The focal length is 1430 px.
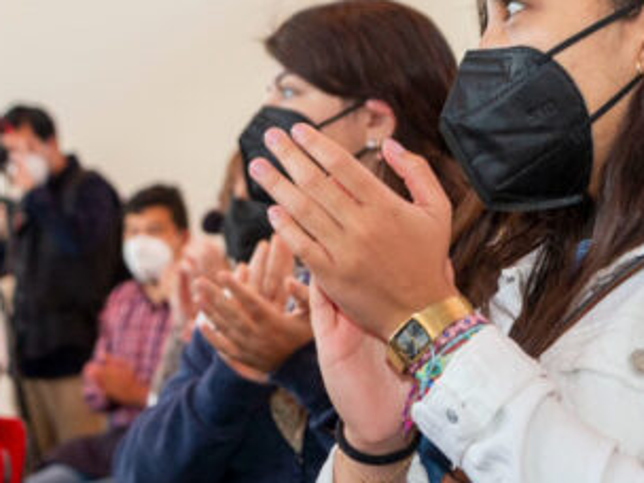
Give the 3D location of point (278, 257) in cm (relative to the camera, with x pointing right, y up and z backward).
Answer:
(-6, -2, -198)

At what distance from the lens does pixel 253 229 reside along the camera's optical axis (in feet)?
8.30

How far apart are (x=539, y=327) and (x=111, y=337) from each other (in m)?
3.89

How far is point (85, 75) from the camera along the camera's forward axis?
24.3 feet

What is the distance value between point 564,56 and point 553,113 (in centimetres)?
5

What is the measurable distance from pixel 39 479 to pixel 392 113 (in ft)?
8.06

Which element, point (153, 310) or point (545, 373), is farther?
point (153, 310)

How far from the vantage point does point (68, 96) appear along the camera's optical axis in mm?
7423

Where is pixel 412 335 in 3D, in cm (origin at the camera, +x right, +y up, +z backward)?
(7, -7, -113)

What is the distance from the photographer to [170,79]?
7.49 metres

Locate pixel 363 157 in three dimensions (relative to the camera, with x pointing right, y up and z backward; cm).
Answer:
(6, 13, -218)

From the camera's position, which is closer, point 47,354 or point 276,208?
point 276,208

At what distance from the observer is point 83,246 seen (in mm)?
5934

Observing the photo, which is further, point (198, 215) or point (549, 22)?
point (198, 215)

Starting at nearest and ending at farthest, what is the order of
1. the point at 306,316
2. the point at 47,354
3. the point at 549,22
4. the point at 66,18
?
1. the point at 549,22
2. the point at 306,316
3. the point at 47,354
4. the point at 66,18

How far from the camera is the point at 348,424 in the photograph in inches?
54.4

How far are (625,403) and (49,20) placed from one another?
646 cm

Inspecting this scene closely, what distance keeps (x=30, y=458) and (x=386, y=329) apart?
4747 mm

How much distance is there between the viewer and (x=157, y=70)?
24.5 ft

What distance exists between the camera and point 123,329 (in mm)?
5009

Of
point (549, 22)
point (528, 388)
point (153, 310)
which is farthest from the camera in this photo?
point (153, 310)

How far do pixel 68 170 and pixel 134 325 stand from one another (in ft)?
4.09

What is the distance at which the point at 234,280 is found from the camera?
6.27ft
